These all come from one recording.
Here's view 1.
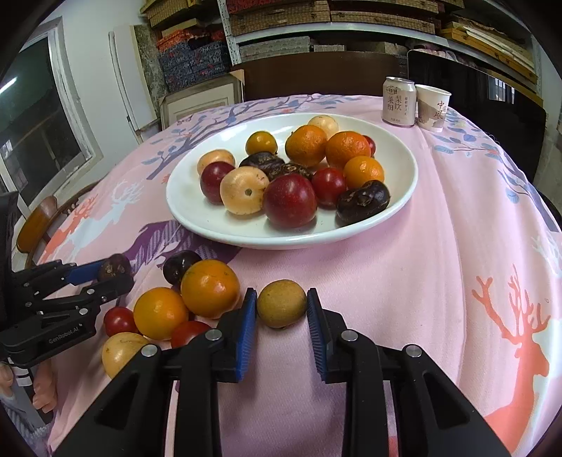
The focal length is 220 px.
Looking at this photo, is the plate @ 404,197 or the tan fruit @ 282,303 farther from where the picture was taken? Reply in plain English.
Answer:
Between the plate @ 404,197 and the tan fruit @ 282,303, the greater distance from the camera belongs to the plate.
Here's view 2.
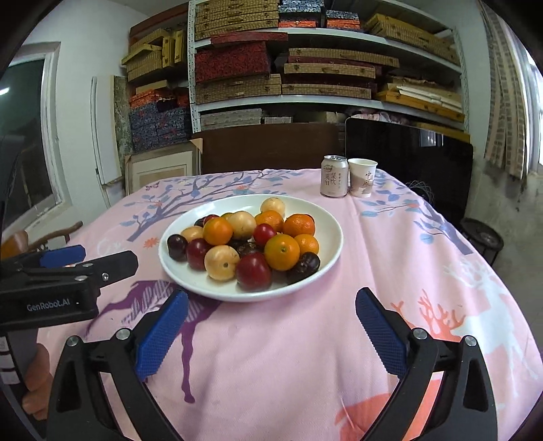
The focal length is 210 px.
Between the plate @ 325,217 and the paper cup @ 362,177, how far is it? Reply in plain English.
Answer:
The distance of the paper cup @ 362,177 from the plate @ 325,217 is about 19.5 centimeters.
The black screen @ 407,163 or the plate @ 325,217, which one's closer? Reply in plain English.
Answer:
When the plate @ 325,217 and the black screen @ 407,163 are compared by distance to the camera, the closer is the plate.
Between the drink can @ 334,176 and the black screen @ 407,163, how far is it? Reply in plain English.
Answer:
The distance of the black screen @ 407,163 from the drink can @ 334,176 is about 88.4 centimeters.
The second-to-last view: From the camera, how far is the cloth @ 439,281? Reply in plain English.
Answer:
The picture puts the cloth @ 439,281 at a depth of 12.0 centimeters.
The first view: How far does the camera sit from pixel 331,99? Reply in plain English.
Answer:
From where the picture was taken, pixel 331,99 is about 43.6 centimeters away.
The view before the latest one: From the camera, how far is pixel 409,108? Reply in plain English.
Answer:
The z-distance from the camera to pixel 409,108 is 28.0 centimeters.
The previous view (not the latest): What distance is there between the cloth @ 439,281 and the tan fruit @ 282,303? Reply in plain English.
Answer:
The direct distance between the cloth @ 439,281 and the tan fruit @ 282,303 works out to 11.0 centimeters.
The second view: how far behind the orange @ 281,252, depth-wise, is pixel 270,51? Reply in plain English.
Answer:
The front-to-back separation from the orange @ 281,252 back to pixel 270,51 is 72.6 centimeters.
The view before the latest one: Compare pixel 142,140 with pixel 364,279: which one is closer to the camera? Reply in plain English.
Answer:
The nearer to the camera, of pixel 142,140 and pixel 364,279, is pixel 364,279.
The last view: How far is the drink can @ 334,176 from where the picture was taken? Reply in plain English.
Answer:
The depth of the drink can @ 334,176 is 43.9 centimeters.
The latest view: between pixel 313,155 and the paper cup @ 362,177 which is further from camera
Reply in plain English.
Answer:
Measured from the camera, the farther of pixel 313,155 and the paper cup @ 362,177 is pixel 313,155.
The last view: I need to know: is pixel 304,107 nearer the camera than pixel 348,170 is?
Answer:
no
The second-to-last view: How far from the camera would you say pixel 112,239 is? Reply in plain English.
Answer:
Pixel 112,239 has a depth from the camera of 21.4 centimeters.
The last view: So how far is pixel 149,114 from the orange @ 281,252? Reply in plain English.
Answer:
The estimated distance from the orange @ 281,252 to pixel 149,114 is 159.5 centimeters.
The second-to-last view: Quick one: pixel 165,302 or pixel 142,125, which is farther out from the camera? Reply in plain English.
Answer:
Comparing pixel 142,125 with pixel 165,302, the object at greater depth is pixel 142,125.
